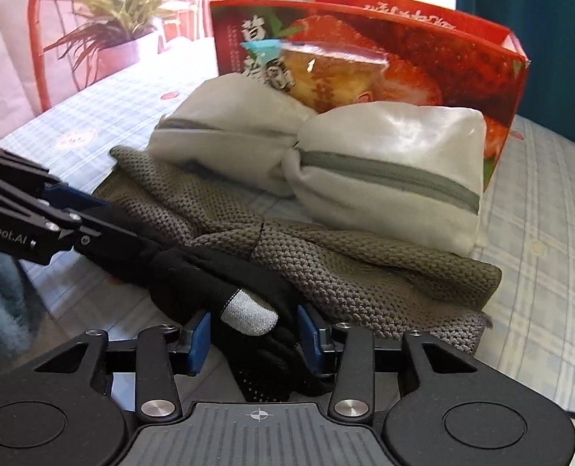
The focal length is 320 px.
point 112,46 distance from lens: 49.7 cm
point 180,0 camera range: 55.9 cm
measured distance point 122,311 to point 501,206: 31.1 cm
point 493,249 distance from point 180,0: 73.1 cm
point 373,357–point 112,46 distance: 67.6 cm
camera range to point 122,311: 18.3 cm
